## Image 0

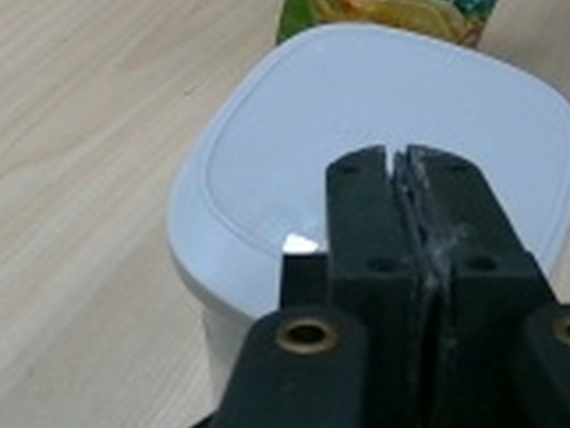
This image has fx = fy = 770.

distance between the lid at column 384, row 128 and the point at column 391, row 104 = 0.3 inches
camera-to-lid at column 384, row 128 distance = 6.1 inches
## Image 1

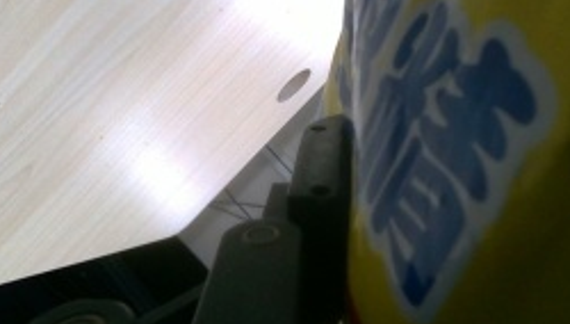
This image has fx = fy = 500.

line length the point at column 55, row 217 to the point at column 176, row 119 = 4.3 inches
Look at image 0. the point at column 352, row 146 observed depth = 5.8 inches
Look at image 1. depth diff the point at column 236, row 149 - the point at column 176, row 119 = 6.8 inches
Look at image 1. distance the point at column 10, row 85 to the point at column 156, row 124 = 5.6 inches
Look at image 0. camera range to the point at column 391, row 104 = 6.3 inches
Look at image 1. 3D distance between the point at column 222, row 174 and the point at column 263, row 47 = 9.4 inches
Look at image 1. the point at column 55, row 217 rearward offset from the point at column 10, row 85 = 5.6 inches
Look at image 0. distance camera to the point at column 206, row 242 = 5.1 inches
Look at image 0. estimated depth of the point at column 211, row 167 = 5.8 inches
